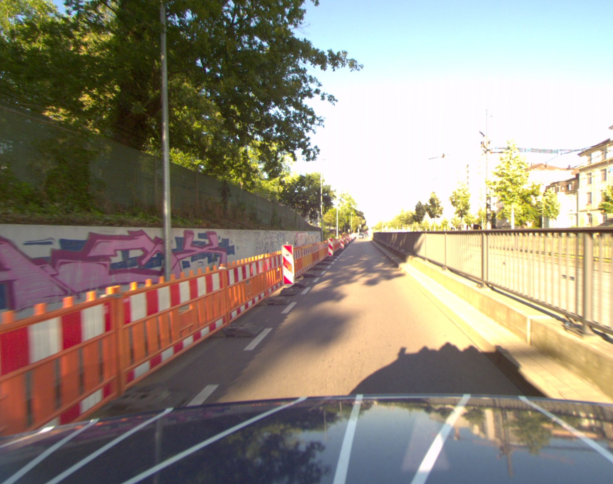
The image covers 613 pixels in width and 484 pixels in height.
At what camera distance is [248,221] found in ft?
61.6

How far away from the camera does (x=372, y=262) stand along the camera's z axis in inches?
671

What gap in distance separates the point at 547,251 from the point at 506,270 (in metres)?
1.07

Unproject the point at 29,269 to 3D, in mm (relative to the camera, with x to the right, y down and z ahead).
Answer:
(-3954, 407, 5459)

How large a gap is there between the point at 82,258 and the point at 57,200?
242 centimetres

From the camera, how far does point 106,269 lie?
22.4 ft

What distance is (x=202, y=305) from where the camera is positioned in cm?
476

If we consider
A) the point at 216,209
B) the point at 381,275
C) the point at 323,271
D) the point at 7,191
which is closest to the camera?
the point at 7,191

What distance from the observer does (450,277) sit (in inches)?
282

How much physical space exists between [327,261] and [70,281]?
42.4ft

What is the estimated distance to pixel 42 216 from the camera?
23.7 ft

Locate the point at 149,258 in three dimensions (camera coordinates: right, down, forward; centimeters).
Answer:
(-347, 36, 804)

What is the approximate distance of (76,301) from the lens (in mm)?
6209

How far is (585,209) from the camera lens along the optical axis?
168ft

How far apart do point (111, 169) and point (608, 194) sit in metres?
34.8

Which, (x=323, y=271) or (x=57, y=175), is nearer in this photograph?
(x=57, y=175)

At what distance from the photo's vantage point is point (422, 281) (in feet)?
29.0

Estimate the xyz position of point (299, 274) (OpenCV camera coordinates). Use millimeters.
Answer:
(-123, 1124, 11128)

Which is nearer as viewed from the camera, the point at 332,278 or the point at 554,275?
the point at 554,275

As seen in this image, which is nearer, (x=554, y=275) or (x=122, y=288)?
(x=554, y=275)

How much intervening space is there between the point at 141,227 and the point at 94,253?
6.08ft

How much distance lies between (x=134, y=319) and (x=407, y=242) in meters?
12.4

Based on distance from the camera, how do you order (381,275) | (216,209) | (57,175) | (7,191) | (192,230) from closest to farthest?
(7,191) < (57,175) < (192,230) < (381,275) < (216,209)
